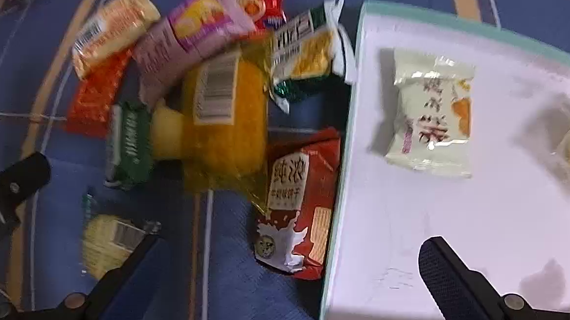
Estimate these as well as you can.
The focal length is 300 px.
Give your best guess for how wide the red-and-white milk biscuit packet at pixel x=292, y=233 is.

It measures about 3.9 cm.

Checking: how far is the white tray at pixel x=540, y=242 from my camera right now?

It's roughly 16.0 cm from the lens.

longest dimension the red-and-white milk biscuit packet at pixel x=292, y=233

I'd put the red-and-white milk biscuit packet at pixel x=292, y=233 at 7.2 cm.

